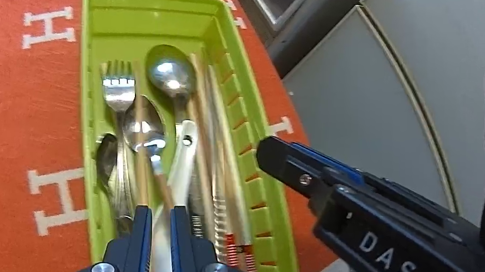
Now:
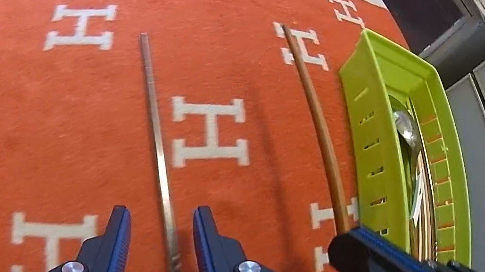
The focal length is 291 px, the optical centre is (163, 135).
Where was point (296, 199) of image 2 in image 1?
[10, 168]
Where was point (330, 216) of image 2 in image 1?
[52, 181]
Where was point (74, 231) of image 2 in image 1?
out of view
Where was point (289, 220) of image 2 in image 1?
[7, 187]
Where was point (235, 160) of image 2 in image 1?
out of view
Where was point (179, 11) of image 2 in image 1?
out of view
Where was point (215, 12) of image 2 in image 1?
out of view
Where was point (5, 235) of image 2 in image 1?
out of view
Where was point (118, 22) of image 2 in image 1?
out of view
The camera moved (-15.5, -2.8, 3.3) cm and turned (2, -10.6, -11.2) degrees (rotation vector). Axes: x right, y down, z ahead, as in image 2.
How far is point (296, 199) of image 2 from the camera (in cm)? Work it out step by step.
Match in image 1: (10, 168)
Lens distortion: too large to triangulate
Depth ~ 16.5 cm
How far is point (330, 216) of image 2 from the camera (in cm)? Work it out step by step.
Match in image 1: (52, 181)
Lens distortion: too large to triangulate
Depth ~ 16.3 cm
